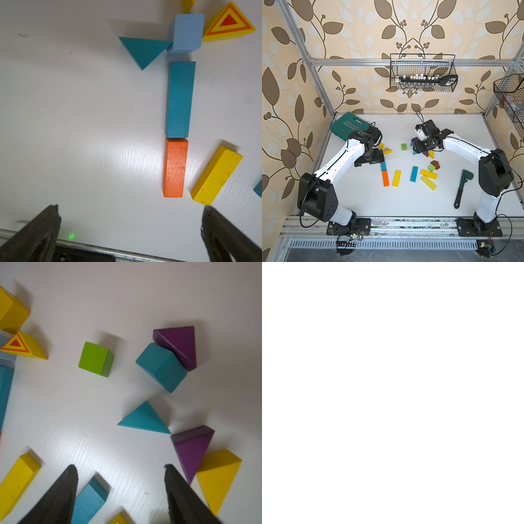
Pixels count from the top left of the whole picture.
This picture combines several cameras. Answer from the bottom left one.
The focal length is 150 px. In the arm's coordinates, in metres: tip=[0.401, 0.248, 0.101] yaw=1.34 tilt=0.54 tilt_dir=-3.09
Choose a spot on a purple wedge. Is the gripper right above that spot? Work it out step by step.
Purple wedge: at (189, 450)
Where the gripper would land: (130, 438)
Error right in the picture ≈ 0.061 m
Error up in the picture ≈ -0.001 m
Picture right, in the arm's axes = (cos(yaw), sin(yaw)) = (cos(1.34), sin(1.34)) = (0.229, 0.973)
Picture up, in the arm's axes = (-sin(yaw), cos(yaw)) = (-0.973, 0.229)
Move = error right · picture right + error up · picture up = 0.061 · (0.229, 0.973) + (-0.001) · (-0.973, 0.229) = (0.015, 0.059) m
New position = tip + move = (0.401, 0.248) + (0.015, 0.059) = (0.416, 0.307) m
Distance to move = √(0.015² + 0.059²) = 0.061 m
Lined up (within 0.02 m)? 0.061 ≥ 0.02, so no
